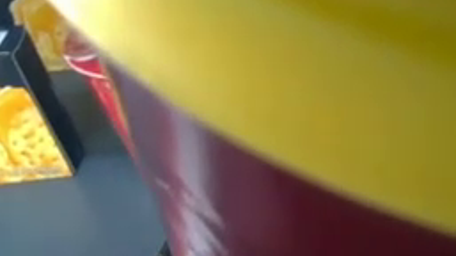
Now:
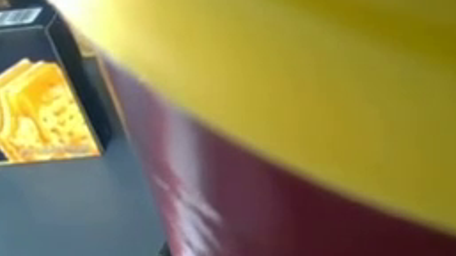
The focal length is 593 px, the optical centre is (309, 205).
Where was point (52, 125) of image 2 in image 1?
[22, 148]
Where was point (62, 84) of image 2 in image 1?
[31, 108]
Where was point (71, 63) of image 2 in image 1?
[40, 86]
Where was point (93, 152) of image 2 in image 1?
[64, 172]
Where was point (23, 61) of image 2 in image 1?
out of view
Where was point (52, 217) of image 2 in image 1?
[25, 242]
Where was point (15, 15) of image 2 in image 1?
out of view
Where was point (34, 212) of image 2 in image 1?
[7, 236]
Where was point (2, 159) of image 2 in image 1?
out of view
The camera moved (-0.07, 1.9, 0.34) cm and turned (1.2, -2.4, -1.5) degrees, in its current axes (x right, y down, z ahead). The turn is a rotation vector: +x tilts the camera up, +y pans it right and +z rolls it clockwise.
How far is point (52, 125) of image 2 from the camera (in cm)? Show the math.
In image 1: (22, 148)
Lens distortion: small
Corrected for the turn = (22, 148) rotated by (-1.2, 2.4, 1.5) degrees = (54, 154)
Disparity in y = 154 - 125 = 29 px
Pixels from centre = 154 - 205 = -51 px
Depth = (focal length · move down - pixels from centre · move ahead) / disparity = (593 · 1.9 - (-51) · 0.34) / 29 = (1126.7 - (-17.34)) / 29 = 1144.04 / 29 = 39.4 cm
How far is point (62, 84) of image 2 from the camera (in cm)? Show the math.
In image 1: (31, 108)
Lens distortion: small
Corrected for the turn = (31, 108) rotated by (-1.2, 2.4, 1.5) degrees = (64, 116)
Disparity in y = 116 - 84 = 32 px
Pixels from centre = 116 - 205 = -89 px
Depth = (focal length · move down - pixels from centre · move ahead) / disparity = (593 · 1.9 - (-89) · 0.34) / 32 = (1126.7 - (-30.26)) / 32 = 1156.96 / 32 = 36.2 cm
